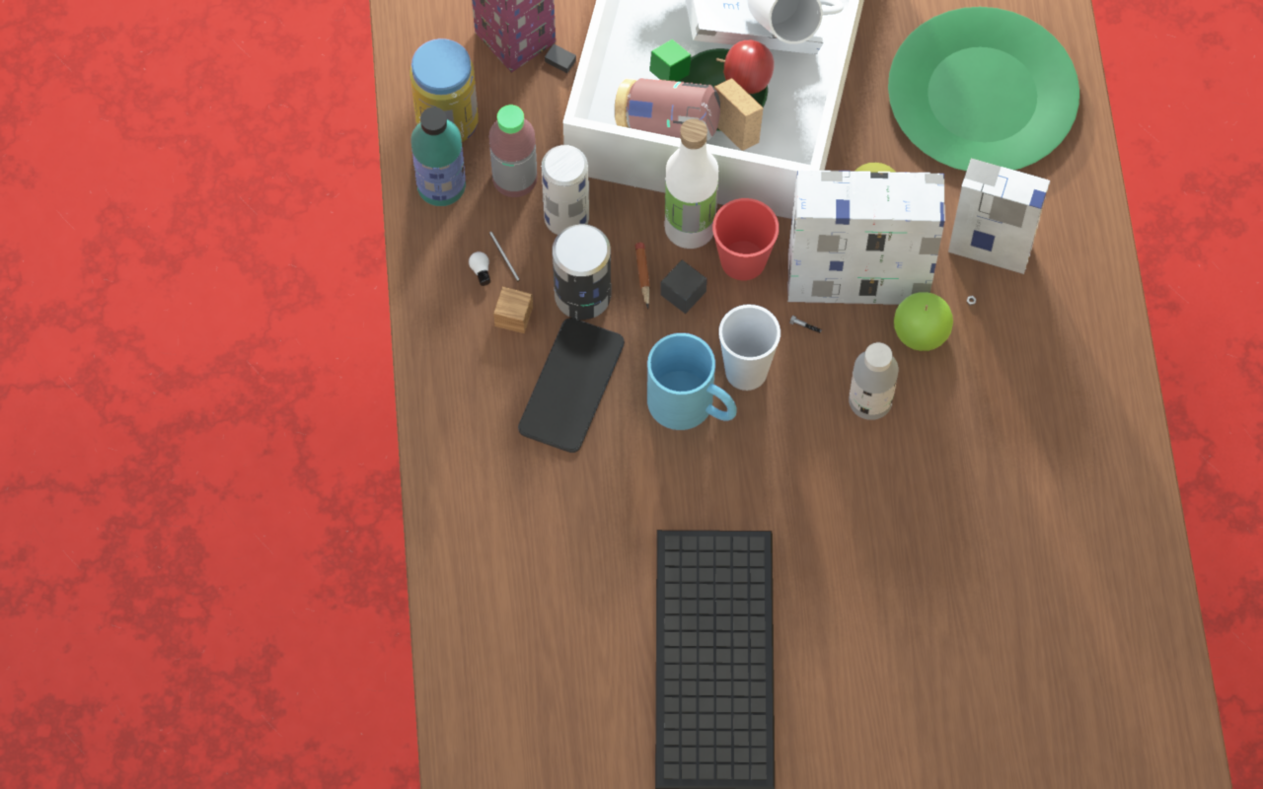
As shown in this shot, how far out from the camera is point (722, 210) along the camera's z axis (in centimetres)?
349.5

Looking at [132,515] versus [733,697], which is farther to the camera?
[132,515]

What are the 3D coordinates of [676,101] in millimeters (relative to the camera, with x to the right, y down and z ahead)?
(52, -341, 3517)

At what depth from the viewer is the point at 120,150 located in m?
4.66

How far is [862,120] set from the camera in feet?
11.94

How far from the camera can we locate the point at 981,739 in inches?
130.76

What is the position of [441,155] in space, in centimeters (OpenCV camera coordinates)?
(-21.8, -27.5, 348.5)

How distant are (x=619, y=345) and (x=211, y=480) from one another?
1118mm

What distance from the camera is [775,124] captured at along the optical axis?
3632mm

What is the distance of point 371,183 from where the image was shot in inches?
182.44

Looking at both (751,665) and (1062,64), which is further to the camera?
(1062,64)

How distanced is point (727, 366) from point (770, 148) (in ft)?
1.04

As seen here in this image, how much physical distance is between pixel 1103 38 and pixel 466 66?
1550 millimetres

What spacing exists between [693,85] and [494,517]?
0.56 m

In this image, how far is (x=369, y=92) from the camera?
470.0cm

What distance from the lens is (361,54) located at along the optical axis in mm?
4727

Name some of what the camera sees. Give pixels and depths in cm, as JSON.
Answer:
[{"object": "jar", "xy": [665, 106], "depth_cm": 352.0}, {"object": "mug", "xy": [792, 17], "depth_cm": 361.3}]

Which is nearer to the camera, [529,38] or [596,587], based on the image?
[596,587]
